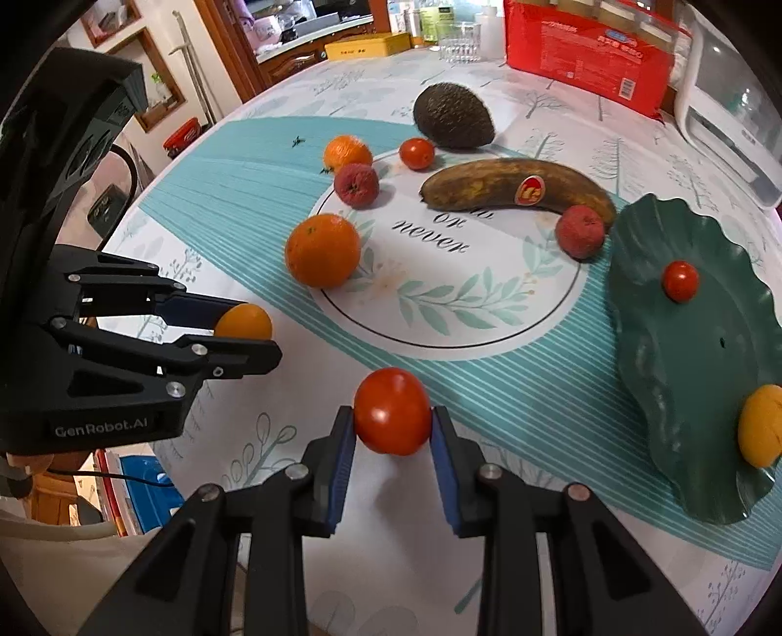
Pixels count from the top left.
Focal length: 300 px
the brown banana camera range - 16.7 cm
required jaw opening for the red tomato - 3.0 cm
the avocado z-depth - 18.4 cm
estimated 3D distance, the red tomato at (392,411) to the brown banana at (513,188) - 15.9 cm
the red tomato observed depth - 10.9 cm
